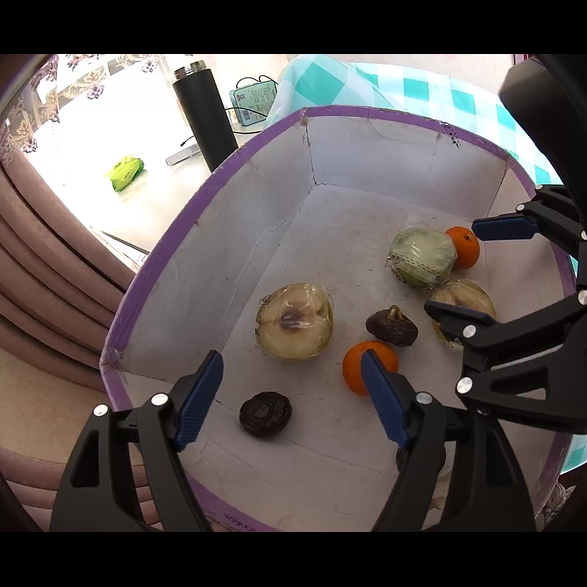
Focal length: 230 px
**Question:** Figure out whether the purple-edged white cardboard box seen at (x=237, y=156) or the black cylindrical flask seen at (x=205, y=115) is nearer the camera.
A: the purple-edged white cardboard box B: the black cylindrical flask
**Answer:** A

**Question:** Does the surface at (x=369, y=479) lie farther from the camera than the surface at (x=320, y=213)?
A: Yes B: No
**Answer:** B

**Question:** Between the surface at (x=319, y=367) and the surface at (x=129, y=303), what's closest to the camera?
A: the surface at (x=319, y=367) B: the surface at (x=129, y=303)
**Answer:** B

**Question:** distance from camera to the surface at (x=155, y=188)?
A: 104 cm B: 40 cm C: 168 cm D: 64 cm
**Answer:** B

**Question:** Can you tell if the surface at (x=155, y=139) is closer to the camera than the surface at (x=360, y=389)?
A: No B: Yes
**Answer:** A

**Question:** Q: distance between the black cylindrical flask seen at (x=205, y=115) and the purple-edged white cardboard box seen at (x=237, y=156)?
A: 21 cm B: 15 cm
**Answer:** A

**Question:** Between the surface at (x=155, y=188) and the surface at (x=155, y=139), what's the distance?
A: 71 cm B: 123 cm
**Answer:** A

